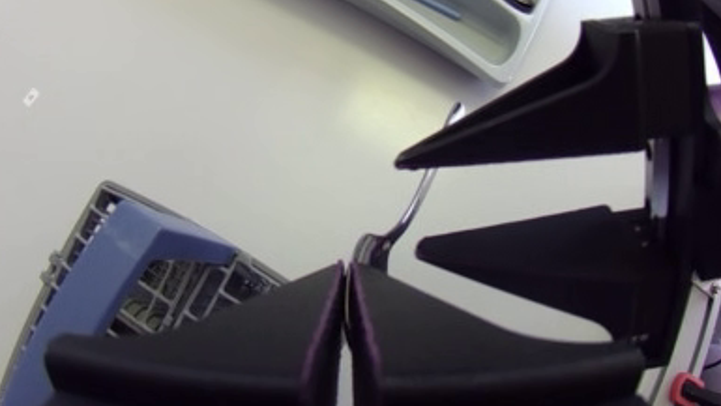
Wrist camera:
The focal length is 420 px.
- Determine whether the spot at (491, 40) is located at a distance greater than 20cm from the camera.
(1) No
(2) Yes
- 2
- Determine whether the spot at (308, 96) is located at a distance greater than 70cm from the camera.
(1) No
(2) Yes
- 1
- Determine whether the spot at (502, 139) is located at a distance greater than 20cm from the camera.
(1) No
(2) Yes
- 1
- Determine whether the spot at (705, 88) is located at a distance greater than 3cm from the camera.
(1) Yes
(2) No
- 1
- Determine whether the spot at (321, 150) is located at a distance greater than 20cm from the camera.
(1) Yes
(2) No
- 1
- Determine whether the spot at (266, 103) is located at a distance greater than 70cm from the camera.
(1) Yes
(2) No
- 2
